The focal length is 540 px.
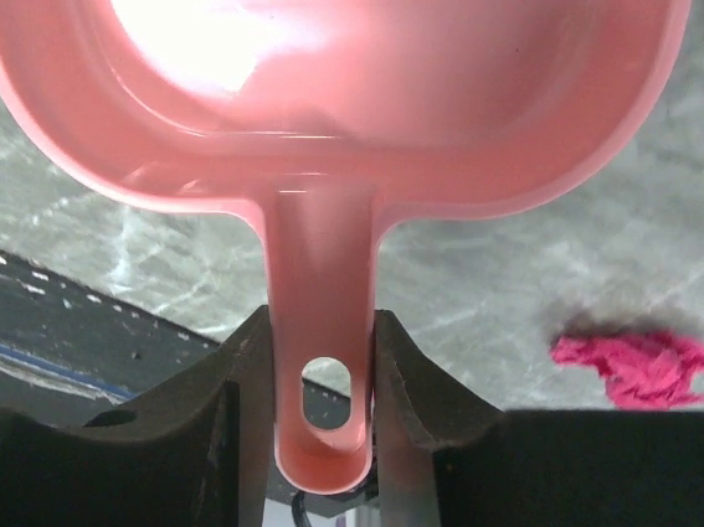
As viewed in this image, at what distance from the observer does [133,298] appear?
0.746ft

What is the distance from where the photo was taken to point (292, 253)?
4.82 inches

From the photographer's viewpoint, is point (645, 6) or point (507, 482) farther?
point (645, 6)

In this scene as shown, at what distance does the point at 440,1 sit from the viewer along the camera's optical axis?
125 mm

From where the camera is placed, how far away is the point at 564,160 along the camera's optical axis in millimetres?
113

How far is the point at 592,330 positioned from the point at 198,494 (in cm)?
21.2

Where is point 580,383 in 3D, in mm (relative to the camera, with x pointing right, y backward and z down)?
(112, -267, 59)

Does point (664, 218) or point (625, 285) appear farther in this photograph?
point (625, 285)

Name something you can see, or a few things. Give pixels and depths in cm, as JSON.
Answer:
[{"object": "pink dustpan", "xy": [333, 67], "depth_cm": 13.2}]

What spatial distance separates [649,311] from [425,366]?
0.171 meters

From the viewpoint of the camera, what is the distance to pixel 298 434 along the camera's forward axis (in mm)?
139

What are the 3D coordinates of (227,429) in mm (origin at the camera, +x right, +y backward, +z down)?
(-19, -82, 25)

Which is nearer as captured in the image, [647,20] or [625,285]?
[647,20]

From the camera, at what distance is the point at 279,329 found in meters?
0.129

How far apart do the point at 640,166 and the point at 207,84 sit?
14.0cm

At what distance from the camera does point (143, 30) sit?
0.130 meters

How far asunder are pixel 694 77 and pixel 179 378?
16.3 cm

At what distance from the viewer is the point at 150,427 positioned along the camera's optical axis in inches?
2.70
